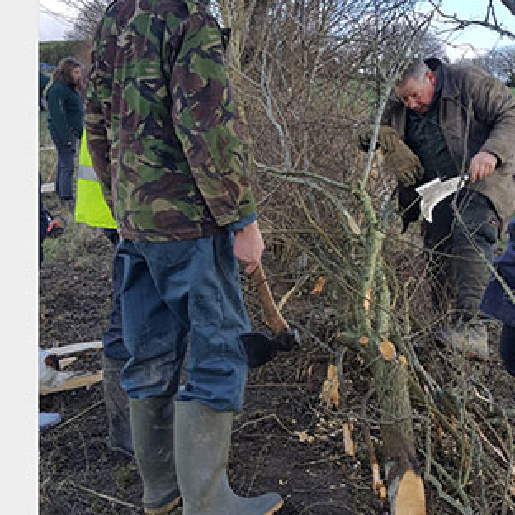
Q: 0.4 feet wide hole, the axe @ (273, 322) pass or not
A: No
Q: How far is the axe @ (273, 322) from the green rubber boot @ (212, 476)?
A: distance from the axe @ (273, 322) to the green rubber boot @ (212, 476) is roughly 2 feet
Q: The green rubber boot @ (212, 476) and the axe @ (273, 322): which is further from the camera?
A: Comparing the green rubber boot @ (212, 476) with the axe @ (273, 322), the object at greater depth is the axe.
